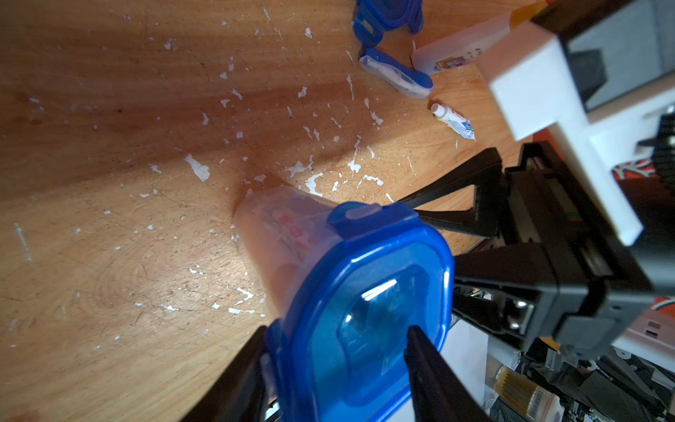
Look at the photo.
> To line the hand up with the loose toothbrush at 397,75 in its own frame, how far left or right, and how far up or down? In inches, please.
2.3 to the right and 3.5 up
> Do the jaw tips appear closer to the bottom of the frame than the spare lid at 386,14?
Yes
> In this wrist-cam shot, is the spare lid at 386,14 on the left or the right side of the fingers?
right
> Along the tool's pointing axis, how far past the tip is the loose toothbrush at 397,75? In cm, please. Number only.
21.2
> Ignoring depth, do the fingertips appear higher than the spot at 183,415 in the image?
Yes
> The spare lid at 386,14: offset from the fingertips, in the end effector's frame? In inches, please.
1.7 to the right, 5.5 up and 8.8 forward
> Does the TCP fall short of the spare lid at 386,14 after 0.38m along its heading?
No
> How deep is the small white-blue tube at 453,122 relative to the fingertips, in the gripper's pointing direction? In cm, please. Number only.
26.2
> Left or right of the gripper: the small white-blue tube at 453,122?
right
